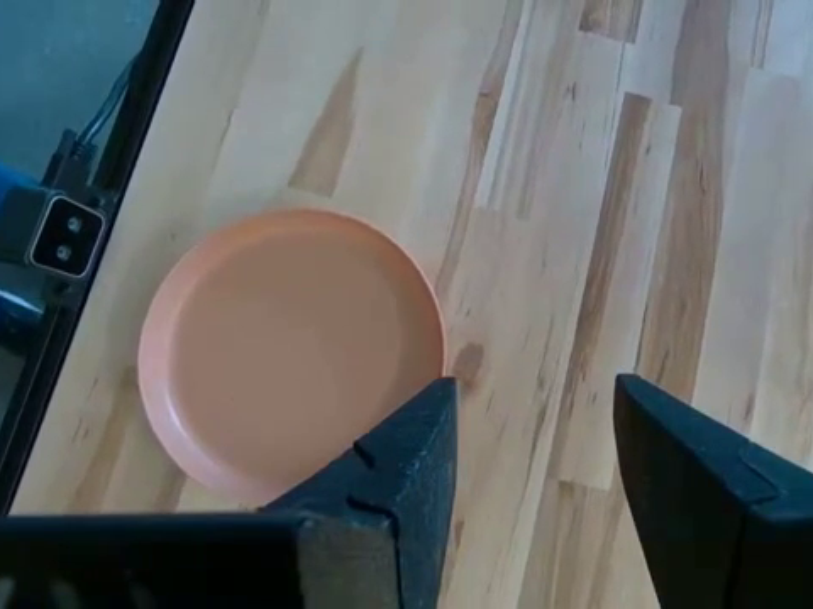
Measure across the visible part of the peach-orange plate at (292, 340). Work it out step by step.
Actual size ≈ 18.7 cm
Edge pixels: (157, 436), (398, 247)
Size in the image = √((398 − 157)² + (436 − 247)²) = 306 px
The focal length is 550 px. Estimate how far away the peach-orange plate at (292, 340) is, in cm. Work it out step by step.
Depth = focal length × actual size / size in the image = 550 × 18.7 / 306 = 33.6 cm
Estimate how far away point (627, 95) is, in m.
0.404
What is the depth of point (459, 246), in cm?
37.7
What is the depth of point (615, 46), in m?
0.409
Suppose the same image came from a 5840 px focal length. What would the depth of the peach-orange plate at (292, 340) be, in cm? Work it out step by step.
Depth = focal length × actual size / size in the image = 5840 × 18.7 / 306 = 356.9 cm
